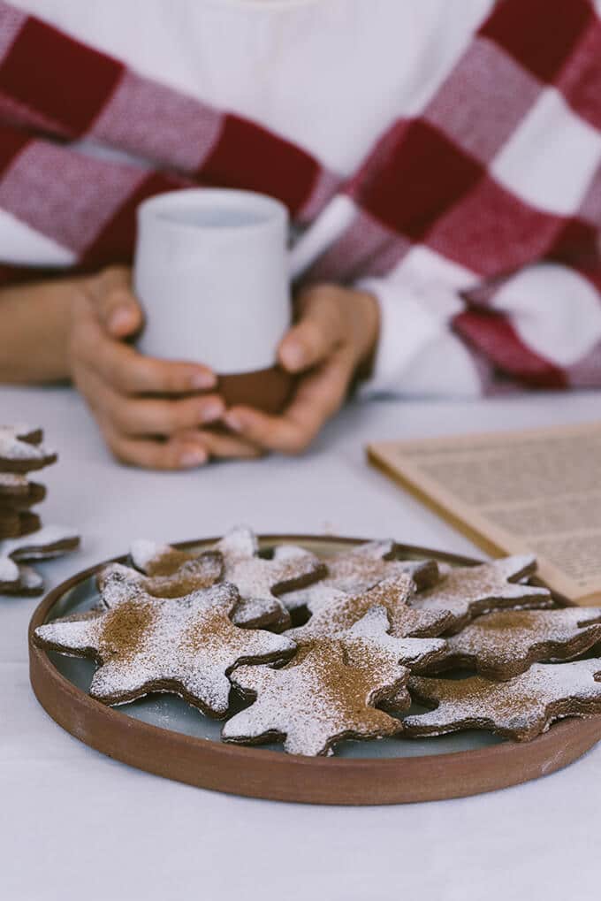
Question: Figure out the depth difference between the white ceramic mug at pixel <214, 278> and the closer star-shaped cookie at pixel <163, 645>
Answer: Approximately 20.1 cm.

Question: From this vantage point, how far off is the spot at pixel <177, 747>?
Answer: Approximately 66.1 cm.

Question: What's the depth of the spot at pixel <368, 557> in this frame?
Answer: Roughly 76.0 cm from the viewpoint.

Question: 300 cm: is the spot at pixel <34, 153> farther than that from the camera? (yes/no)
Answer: no

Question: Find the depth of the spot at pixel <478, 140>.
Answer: Roughly 107.6 cm from the viewpoint.

